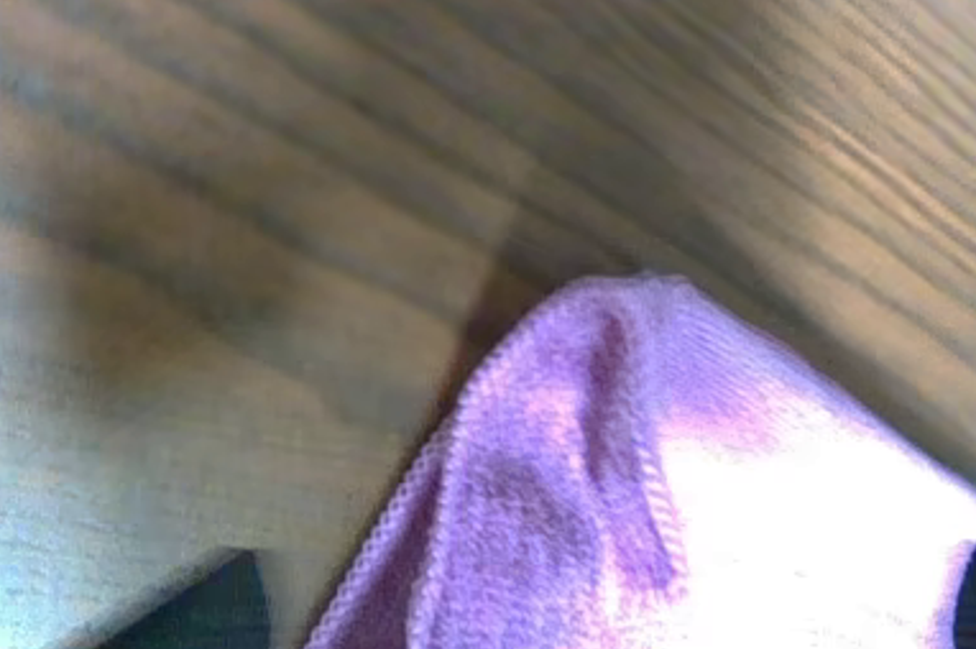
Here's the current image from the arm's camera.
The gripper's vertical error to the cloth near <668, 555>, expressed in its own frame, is 56 millimeters down.
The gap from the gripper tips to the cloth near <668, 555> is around 85 millimeters.
